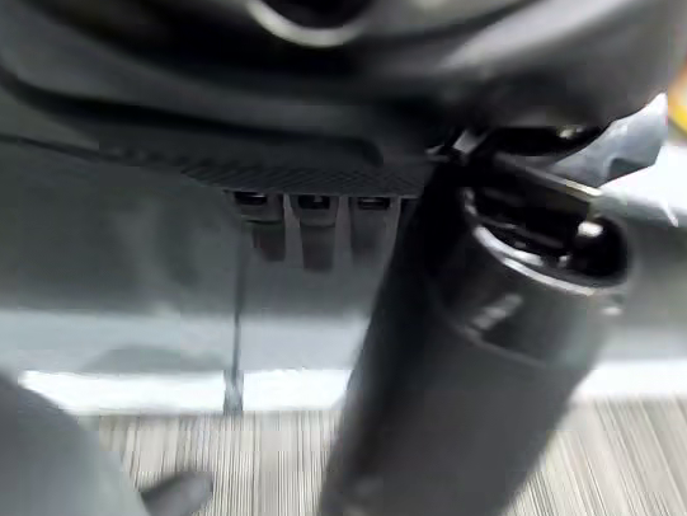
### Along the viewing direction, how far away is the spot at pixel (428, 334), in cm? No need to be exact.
It's roughly 7 cm from the lens.

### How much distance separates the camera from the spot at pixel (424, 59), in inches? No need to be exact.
Roughly 2 in from the viewpoint.

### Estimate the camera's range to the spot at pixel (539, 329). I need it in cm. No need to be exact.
Around 7 cm.

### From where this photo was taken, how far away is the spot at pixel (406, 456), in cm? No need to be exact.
I'd estimate 9 cm.

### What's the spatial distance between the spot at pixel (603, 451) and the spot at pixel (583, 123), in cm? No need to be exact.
About 88 cm, straight-line.

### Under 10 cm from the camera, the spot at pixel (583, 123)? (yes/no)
yes

